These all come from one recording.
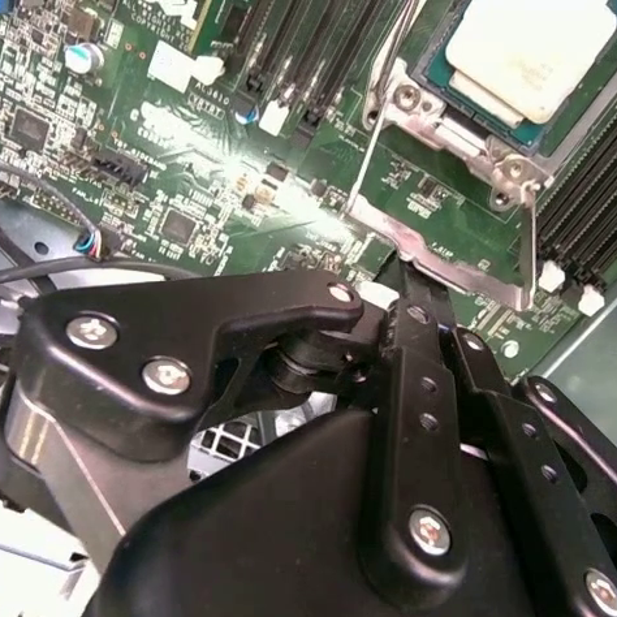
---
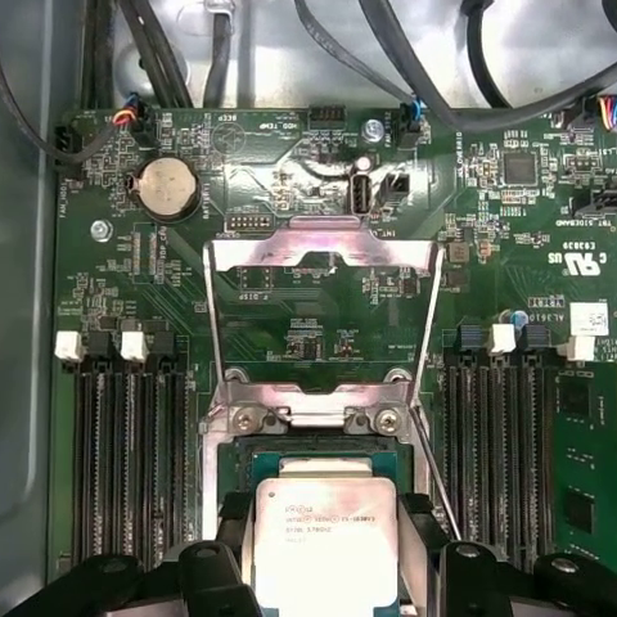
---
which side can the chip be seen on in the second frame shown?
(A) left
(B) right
(B) right
